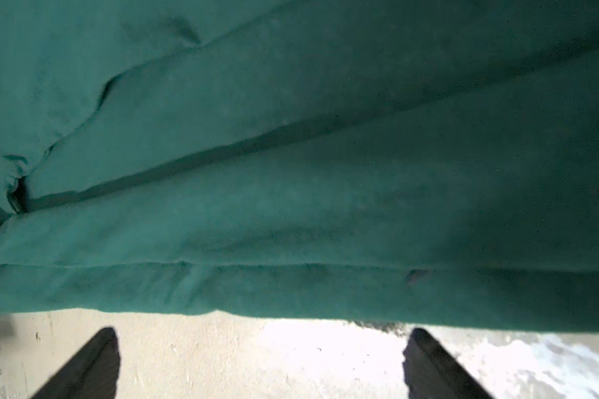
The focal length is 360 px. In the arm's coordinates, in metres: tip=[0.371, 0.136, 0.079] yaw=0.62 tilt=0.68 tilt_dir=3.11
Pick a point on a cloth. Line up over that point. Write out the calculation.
Cloth: pixel (281, 83)
Spot straight below the gripper: (335, 275)
Error right in the image ~ -0.024 m
Error up in the image ~ 0.072 m
Image right, in the arm's axes = (cos(yaw), sin(yaw)) = (cos(0.62), sin(0.62)) = (0.814, 0.581)
Image up, in the arm's axes = (-sin(yaw), cos(yaw)) = (-0.581, 0.814)
Move = error right * image right + error up * image up = -0.024 * (0.814, 0.581) + 0.072 * (-0.581, 0.814) = (-0.061, 0.045) m
Target = tip + move = (0.371, 0.136) + (-0.061, 0.045) = (0.310, 0.181) m
Length of the move = sqrt((-0.061)**2 + 0.045**2) = 0.076 m
Lined up to begin with (within 0.02 m)? 0.076 >= 0.02, so no
